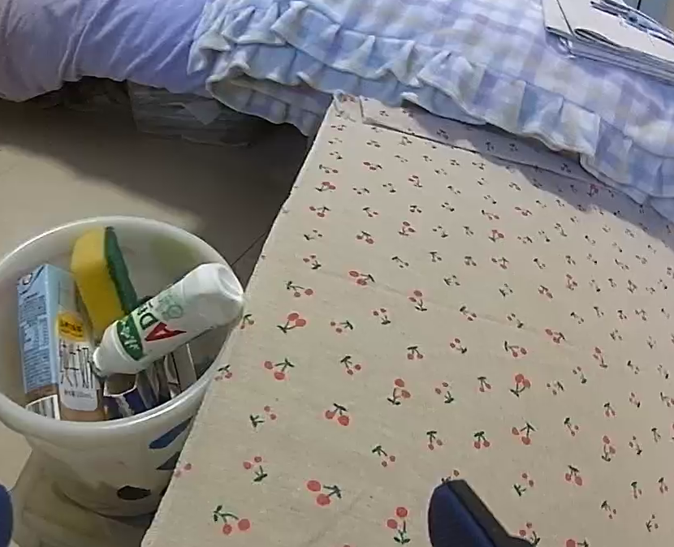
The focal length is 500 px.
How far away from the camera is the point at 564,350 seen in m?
0.335

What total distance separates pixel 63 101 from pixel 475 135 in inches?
42.14

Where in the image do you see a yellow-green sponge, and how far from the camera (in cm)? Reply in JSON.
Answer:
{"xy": [97, 278], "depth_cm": 30.3}

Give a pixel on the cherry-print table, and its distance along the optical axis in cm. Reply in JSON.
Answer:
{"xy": [524, 363], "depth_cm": 31.6}

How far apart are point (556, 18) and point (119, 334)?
1.865ft

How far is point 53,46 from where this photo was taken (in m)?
0.790

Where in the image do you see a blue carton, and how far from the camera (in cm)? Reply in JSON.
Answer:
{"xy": [44, 338], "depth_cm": 28.2}

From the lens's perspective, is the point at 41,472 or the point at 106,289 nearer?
the point at 106,289

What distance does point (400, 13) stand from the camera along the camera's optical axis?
1.755 ft

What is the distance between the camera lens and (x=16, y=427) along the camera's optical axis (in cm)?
21.9

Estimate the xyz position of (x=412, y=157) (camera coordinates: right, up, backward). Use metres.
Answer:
(0.078, 0.116, -0.489)

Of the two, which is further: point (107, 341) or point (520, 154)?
point (520, 154)

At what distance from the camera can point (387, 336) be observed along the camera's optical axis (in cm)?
30.8

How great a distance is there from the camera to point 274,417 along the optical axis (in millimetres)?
249

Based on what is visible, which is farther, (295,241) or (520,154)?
(520,154)

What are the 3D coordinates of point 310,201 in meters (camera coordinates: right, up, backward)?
(-0.020, 0.057, -0.397)

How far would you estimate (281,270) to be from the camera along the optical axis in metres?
0.333

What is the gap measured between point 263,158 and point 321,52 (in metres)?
0.507

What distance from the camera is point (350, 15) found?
1.788ft

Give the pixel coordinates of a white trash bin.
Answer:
(12, 396)

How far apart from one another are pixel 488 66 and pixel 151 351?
1.475 feet
